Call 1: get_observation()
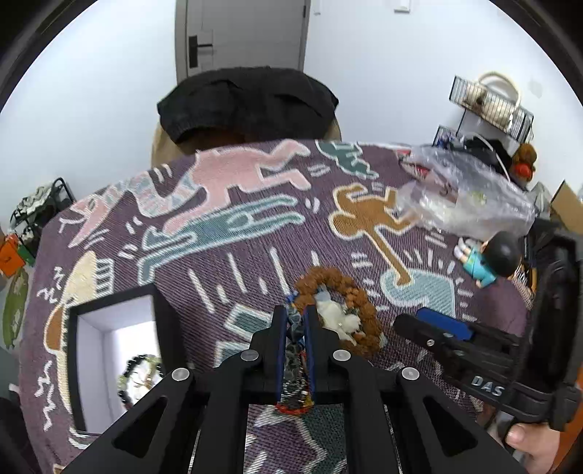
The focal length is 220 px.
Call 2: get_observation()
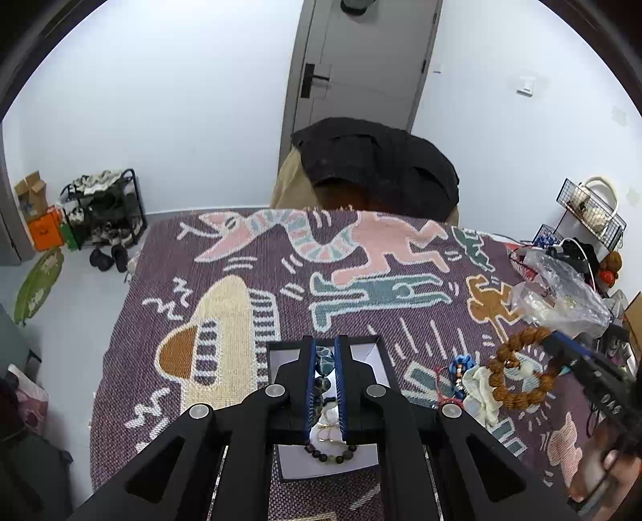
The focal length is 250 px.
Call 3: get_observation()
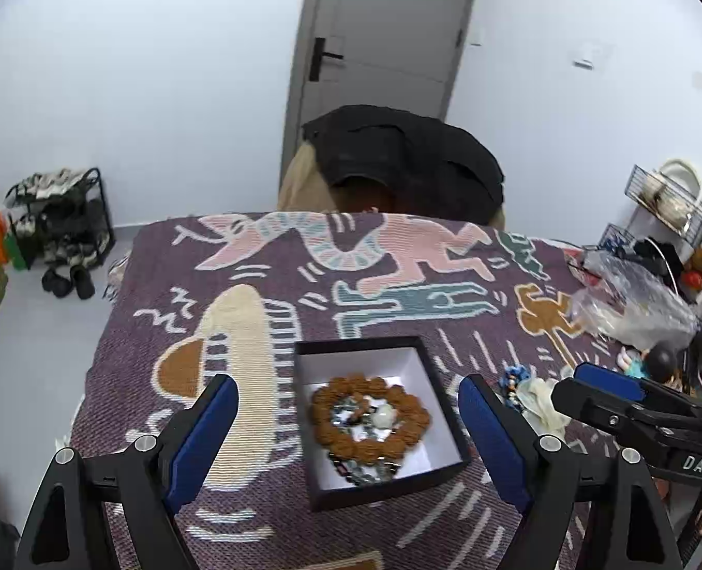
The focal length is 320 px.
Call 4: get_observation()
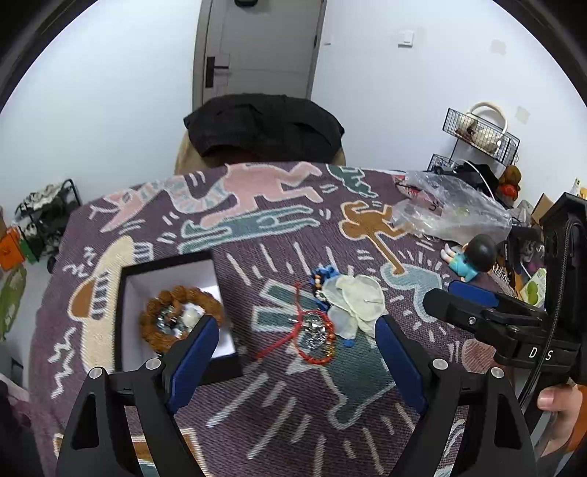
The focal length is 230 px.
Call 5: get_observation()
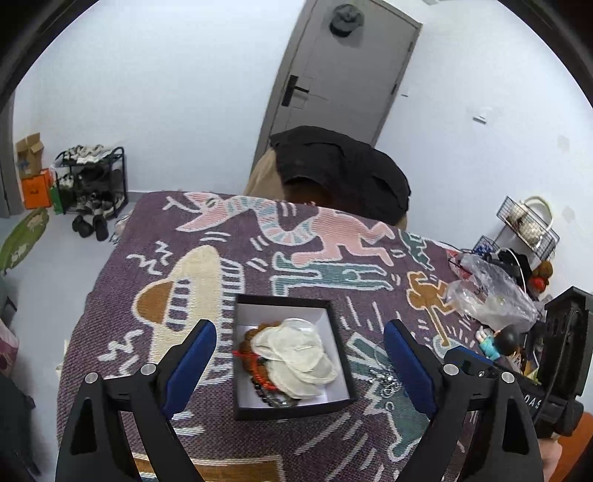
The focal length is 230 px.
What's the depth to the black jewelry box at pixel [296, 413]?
Roughly 16.6 cm
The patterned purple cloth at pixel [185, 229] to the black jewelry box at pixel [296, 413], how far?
Roughly 32.2 cm
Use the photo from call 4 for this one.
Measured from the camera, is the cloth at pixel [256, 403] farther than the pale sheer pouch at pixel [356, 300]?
Nope
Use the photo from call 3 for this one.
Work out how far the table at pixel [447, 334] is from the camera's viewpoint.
Roughly 35.0 cm
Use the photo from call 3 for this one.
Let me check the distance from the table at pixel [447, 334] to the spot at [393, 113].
Roughly 55.2 cm
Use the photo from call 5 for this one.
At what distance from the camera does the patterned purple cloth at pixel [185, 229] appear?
Roughly 35.1 cm
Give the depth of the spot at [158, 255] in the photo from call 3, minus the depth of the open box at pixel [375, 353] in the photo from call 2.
13.4 cm
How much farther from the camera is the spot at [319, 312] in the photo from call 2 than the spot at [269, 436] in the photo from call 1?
16.6 cm
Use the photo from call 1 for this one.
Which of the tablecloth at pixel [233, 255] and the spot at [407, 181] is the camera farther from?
The spot at [407, 181]
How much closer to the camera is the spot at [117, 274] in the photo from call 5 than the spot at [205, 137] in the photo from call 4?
26.2 cm
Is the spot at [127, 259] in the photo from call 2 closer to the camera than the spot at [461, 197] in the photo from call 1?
Nope
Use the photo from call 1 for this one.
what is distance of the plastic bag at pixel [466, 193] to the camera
Roughly 27.0 cm
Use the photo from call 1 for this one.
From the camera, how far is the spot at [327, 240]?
Roughly 27.5 cm
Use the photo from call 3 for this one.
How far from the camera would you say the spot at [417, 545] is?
Roughly 16.9 cm
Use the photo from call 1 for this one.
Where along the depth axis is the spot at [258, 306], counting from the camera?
Roughly 21.3 cm
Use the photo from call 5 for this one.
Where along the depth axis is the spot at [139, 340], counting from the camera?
Roughly 19.4 cm
